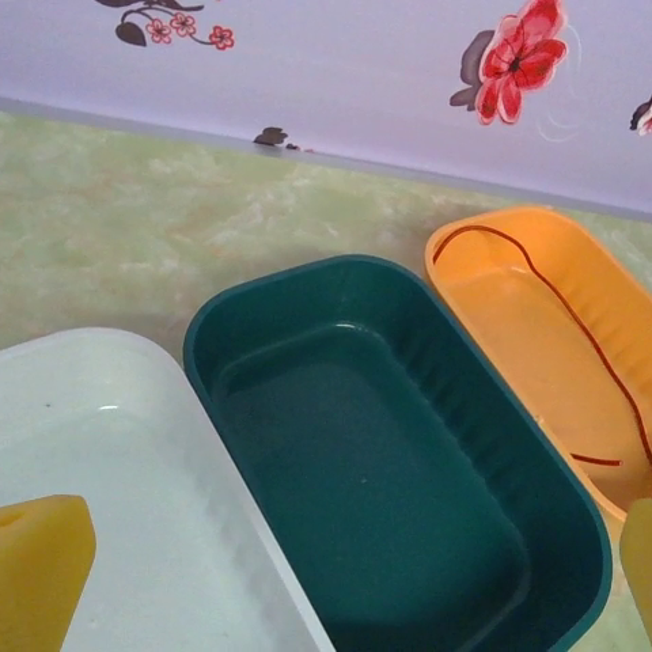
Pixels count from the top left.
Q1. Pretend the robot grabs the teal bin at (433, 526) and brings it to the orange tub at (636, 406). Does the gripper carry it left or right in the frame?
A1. right

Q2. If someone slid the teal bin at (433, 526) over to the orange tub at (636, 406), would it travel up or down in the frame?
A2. up

